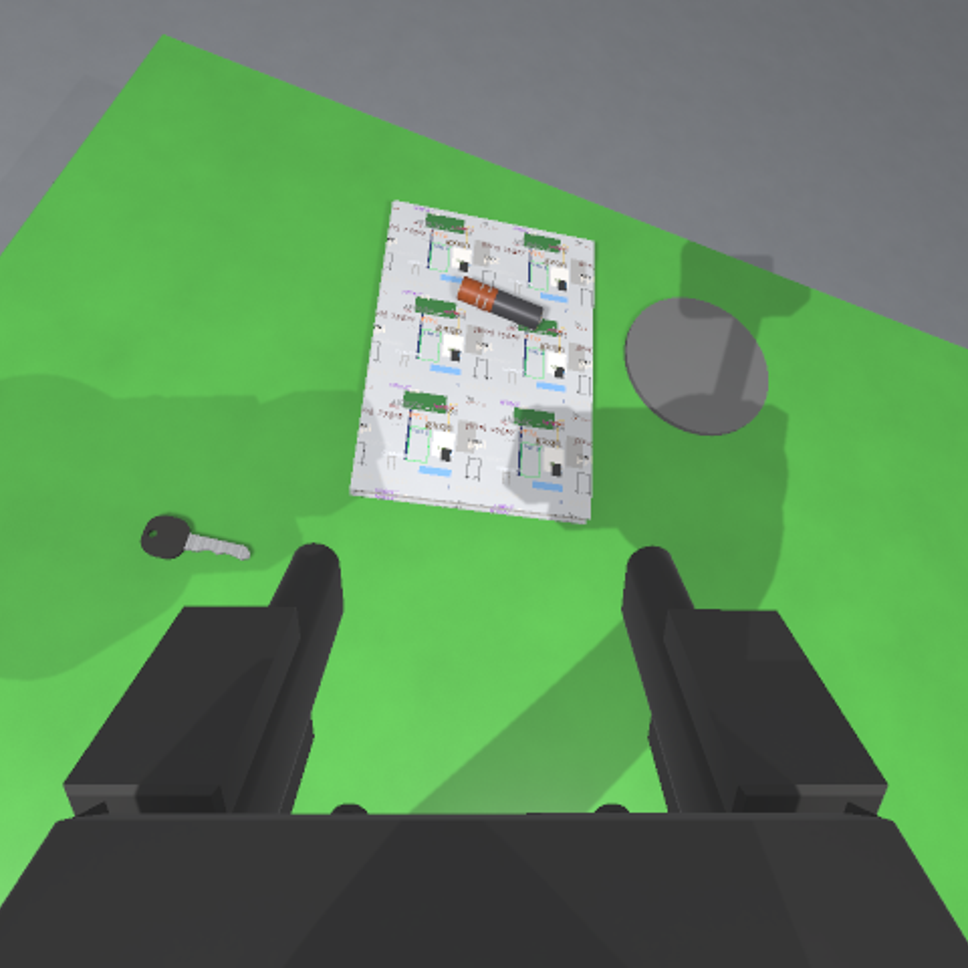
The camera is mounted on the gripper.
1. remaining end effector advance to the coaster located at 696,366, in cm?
About 27.4 centimetres along the axis.
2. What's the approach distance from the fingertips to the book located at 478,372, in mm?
I'd say 233 millimetres.
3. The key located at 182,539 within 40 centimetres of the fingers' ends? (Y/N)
Y
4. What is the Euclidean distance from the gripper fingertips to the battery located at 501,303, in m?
About 0.254 metres straight-line.
